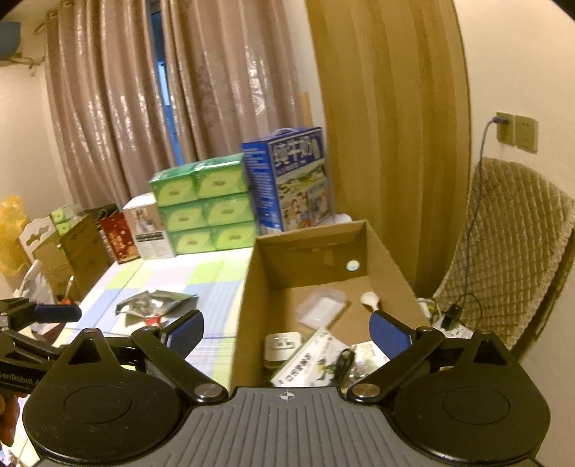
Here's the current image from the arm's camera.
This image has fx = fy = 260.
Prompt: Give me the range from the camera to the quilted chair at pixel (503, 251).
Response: 55.5 centimetres

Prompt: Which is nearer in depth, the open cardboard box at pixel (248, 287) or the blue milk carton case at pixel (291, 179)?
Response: the open cardboard box

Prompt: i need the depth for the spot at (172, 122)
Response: 141.5 centimetres

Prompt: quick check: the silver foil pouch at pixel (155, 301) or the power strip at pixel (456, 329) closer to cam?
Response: the silver foil pouch

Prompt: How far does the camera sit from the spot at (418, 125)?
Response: 69.3 centimetres

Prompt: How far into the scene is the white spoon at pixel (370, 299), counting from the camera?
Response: 45.4 centimetres

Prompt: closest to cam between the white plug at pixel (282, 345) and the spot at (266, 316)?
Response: the white plug at pixel (282, 345)

